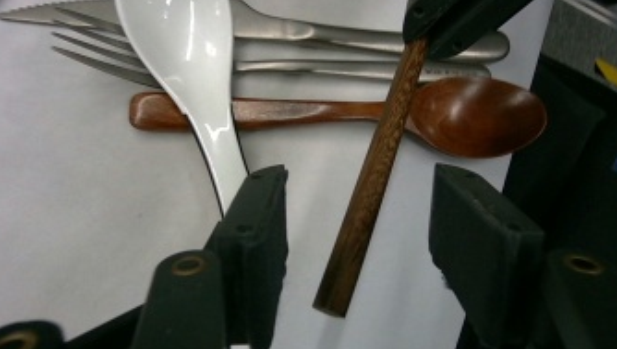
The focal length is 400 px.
Prompt: For this image, determine the depth of the spot at pixel (x=377, y=312).
A: 93mm B: 29mm C: 52mm D: 168mm
Response: D

Prompt: camera to the spot at pixel (x=361, y=30) distance pls
A: 189mm B: 102mm
Response: A

Prompt: Calculate the distance from the spot at pixel (x=608, y=220) to the spot at pixel (x=484, y=329).
A: 121mm B: 205mm
Response: B

